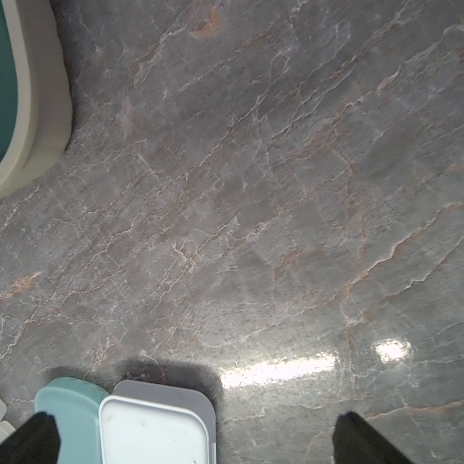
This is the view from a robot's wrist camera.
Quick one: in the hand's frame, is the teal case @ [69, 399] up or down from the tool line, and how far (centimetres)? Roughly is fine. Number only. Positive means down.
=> 12
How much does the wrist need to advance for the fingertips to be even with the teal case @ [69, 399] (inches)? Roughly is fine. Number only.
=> 5
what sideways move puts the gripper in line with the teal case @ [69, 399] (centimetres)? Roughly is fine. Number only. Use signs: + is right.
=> -10
